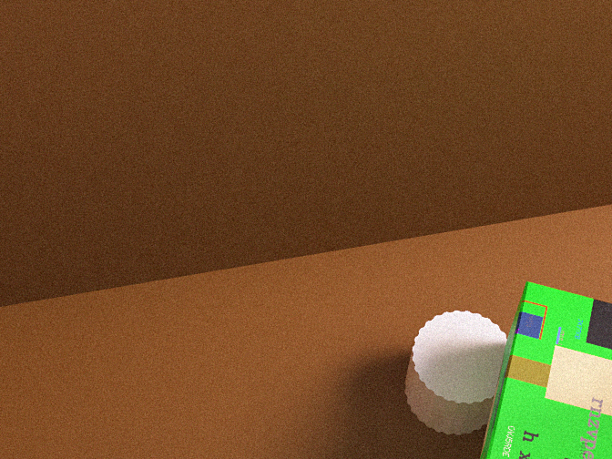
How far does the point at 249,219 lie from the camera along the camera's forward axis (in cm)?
44.4

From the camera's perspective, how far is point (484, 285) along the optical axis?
1.543ft

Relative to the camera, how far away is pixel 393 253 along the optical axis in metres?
0.477

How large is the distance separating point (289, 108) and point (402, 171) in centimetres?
6.3

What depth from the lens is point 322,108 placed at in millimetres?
394

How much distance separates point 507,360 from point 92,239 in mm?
152

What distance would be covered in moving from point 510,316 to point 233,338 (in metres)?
0.105

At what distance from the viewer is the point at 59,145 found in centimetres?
38.3

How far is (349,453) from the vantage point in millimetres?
435

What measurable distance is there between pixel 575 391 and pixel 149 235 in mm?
160

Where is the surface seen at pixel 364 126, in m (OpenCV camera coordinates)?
(0.019, -0.034, 0.407)

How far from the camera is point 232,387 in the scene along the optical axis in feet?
1.468

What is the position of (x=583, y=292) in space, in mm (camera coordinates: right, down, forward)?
(106, 24, 470)

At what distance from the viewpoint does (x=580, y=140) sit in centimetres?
44.3

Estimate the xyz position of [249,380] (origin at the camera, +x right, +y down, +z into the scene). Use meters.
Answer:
(-0.021, 0.055, 0.449)

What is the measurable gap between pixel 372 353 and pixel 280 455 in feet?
0.171

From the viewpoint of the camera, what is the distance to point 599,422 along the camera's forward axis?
366 mm
